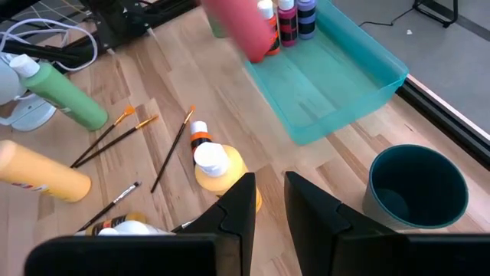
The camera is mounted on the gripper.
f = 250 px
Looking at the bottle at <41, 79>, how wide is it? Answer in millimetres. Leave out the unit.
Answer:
48
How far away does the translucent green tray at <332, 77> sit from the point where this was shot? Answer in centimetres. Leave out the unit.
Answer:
44.0
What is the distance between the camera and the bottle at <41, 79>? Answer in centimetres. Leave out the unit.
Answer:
37.5
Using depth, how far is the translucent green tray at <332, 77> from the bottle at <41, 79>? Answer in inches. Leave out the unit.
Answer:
18.5
